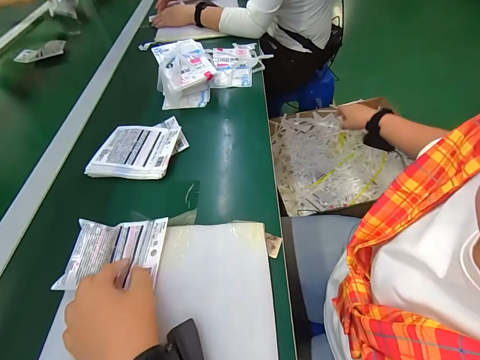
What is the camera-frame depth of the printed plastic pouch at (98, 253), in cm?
34.5
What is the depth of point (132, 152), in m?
0.470
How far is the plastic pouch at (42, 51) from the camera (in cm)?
79.7
